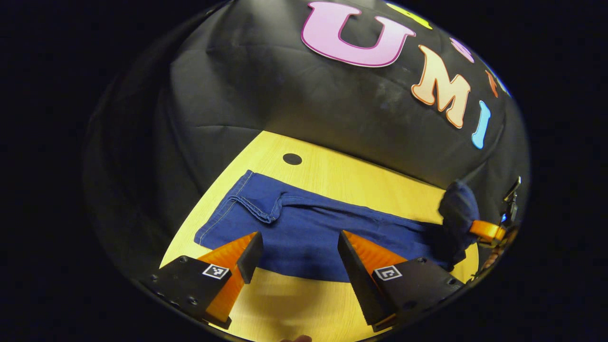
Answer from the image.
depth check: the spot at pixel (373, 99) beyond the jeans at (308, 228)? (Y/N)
Y

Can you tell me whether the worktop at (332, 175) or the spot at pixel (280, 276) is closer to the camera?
Closer: the spot at pixel (280, 276)

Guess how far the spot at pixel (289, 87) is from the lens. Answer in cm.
I'd say 38.3 centimeters.

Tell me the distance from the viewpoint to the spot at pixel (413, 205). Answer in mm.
It's 412 millimeters away.

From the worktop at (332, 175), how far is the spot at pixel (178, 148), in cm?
I'd say 59.7 centimeters.

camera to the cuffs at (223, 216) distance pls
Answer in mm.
Around 233 millimeters.

